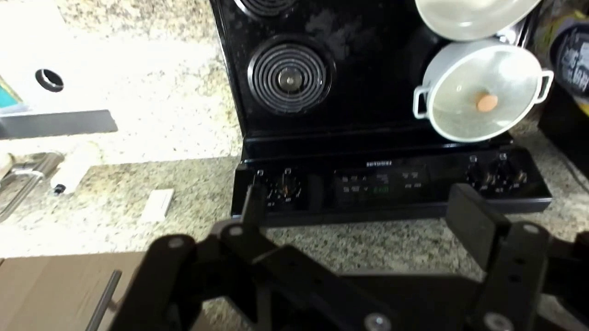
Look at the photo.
The distance from the camera to the spot at column 134, row 220 is 969 mm.
Relative to the camera, the lidded white pot @ column 478, row 91 sits at a depth of 794 mm.
Of the stove @ column 359, row 105 and the spot at column 18, row 301, the one in front from the camera's view is the spot at column 18, row 301.
The stove @ column 359, row 105 and the lidded white pot @ column 478, row 91 are 291 mm apart.
Along the camera's viewing axis, the spot at column 54, row 17 is 827 mm out.
Between the spot at column 72, row 298 and the spot at column 108, row 127, the one that lies farther from the camera is the spot at column 108, row 127.
Seen from the camera, the spot at column 189, row 128 lies at a depth of 1040 mm.
